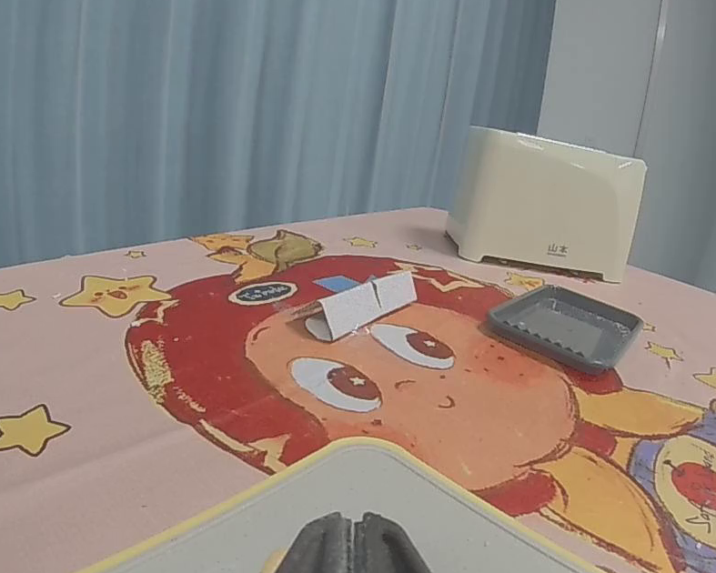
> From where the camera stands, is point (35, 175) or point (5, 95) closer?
Point (5, 95).
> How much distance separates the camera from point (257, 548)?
6 inches.
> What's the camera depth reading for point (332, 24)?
48 inches.
